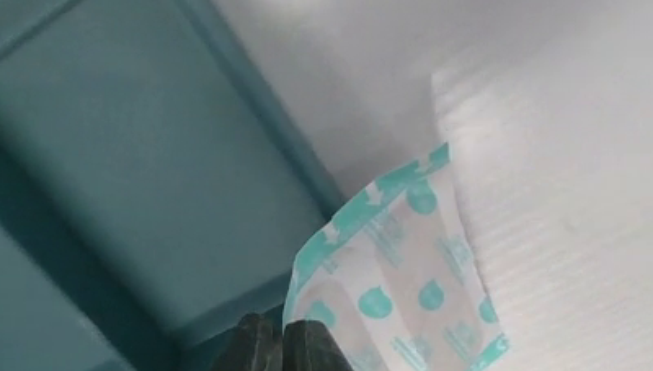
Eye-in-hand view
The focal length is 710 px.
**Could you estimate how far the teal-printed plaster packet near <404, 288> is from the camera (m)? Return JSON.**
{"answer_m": 0.190}

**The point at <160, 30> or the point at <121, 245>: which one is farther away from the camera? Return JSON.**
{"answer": "point at <121, 245>"}

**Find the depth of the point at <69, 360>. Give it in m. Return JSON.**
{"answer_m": 0.226}

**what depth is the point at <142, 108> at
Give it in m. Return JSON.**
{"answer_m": 0.186}

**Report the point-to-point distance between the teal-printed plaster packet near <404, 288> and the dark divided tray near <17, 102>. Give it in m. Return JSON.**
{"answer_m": 0.115}

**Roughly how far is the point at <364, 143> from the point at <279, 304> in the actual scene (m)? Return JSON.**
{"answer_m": 0.057}

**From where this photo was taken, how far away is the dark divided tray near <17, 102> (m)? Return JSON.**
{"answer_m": 0.186}

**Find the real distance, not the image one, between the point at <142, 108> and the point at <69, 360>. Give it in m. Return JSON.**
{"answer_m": 0.095}

